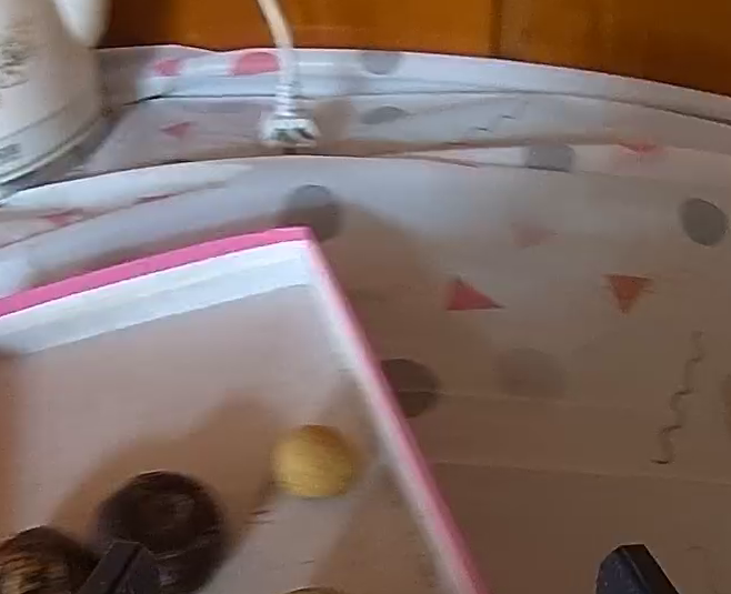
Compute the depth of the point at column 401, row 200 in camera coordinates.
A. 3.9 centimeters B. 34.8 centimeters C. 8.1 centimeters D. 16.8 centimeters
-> B
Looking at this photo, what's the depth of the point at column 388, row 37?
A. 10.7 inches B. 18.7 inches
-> B
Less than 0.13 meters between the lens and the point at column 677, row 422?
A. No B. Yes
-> A
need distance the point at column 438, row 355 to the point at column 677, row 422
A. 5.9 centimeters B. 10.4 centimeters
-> B
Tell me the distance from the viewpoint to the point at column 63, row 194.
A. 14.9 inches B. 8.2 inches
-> A
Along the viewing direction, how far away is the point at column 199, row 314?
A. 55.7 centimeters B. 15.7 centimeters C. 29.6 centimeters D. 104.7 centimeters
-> C
